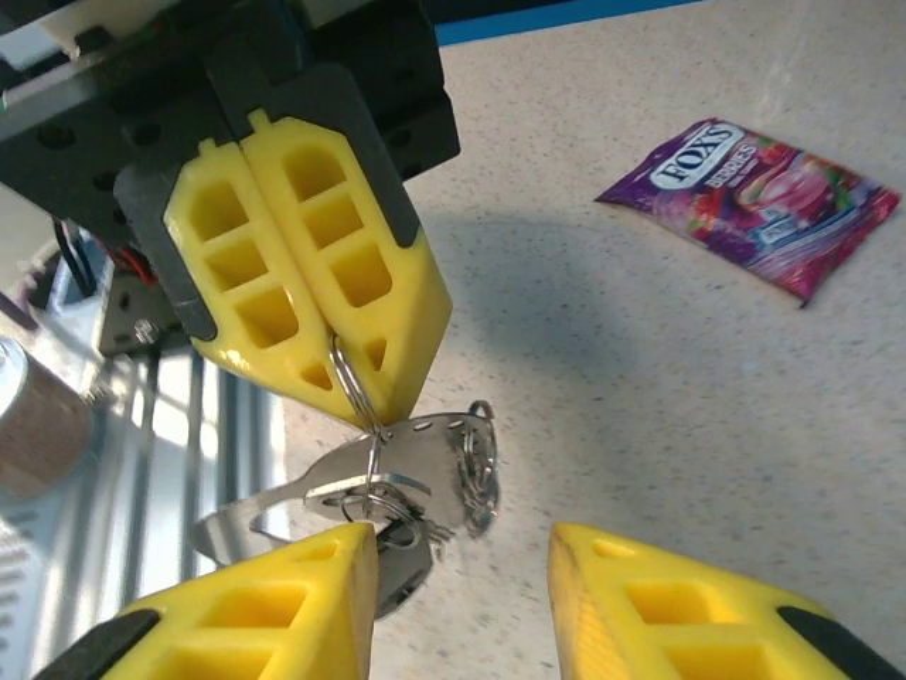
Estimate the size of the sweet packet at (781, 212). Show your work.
Physical span ≈ 16.2 cm
Opposite edges: (654, 151), (854, 248)
Apparent span = √((854 − 654)² + (248 − 151)²) = 222 px
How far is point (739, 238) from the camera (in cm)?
36.8
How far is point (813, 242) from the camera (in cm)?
35.5
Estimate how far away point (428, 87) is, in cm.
15.0
